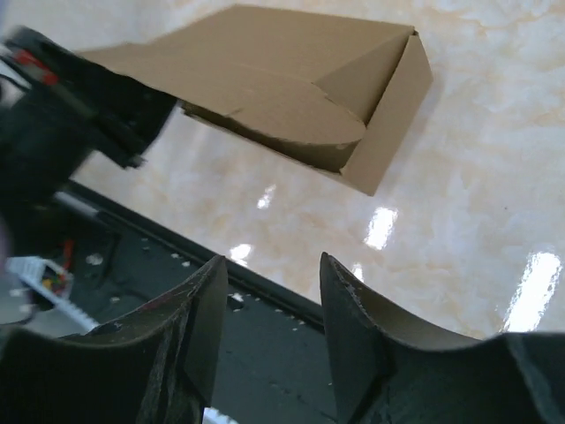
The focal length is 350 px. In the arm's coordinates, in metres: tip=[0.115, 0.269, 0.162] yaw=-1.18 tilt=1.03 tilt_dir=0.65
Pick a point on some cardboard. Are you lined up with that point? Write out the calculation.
Cardboard: at (322, 79)
Spot straight below the gripper: (348, 257)
Gap right in the image: about 0.017 m (as if seen from straight overhead; perspective puts the point's pixel left of the landing spot)
Gap up in the image: about 0.088 m
Image right, in the arm's axes = (cos(yaw), sin(yaw)) = (cos(-1.18), sin(-1.18)) = (0.381, -0.925)
Image up, in the arm's axes = (-sin(yaw), cos(yaw)) = (0.925, 0.381)
Move = gap right * image right + gap up * image up = 0.017 * (0.381, -0.925) + 0.088 * (0.925, 0.381) = (0.088, 0.018) m
New position = tip + move = (0.115, 0.269) + (0.088, 0.018) = (0.203, 0.287) m
Distance to move = sqrt(0.088^2 + 0.018^2) = 0.090 m
Lined up (within 0.02 m)? 0.090 >= 0.02, so no
